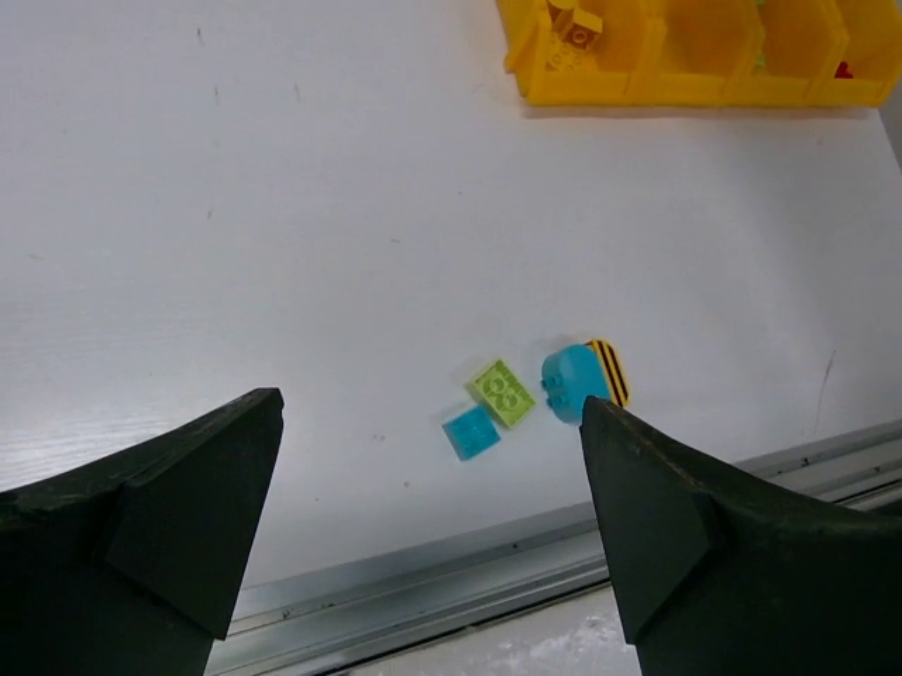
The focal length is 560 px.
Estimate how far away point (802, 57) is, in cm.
61.1
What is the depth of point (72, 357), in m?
0.365
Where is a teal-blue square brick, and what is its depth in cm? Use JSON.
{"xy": [471, 433], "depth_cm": 41.8}
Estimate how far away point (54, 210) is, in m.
0.382
